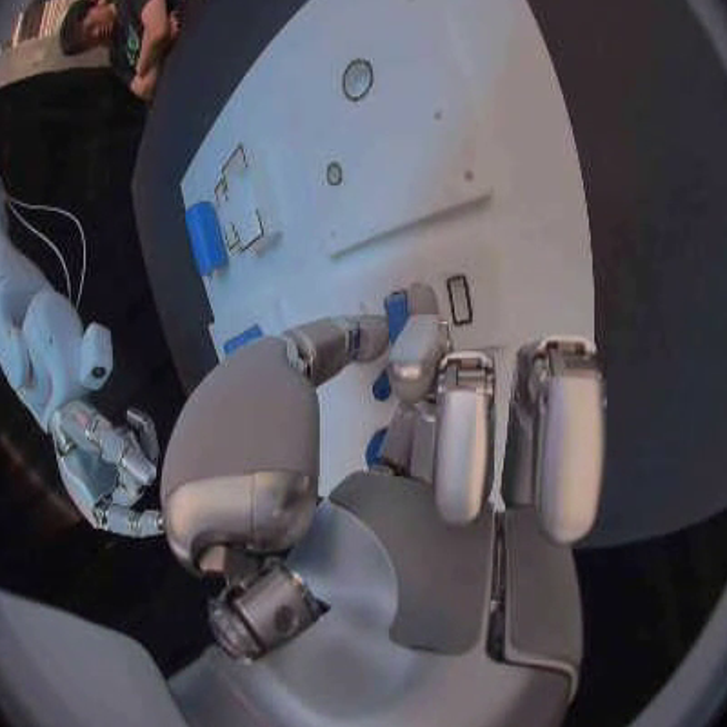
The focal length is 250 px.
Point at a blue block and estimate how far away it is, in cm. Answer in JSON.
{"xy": [206, 240], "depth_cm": 21.7}
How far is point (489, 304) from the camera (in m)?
0.126
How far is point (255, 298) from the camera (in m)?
0.232
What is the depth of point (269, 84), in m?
0.155
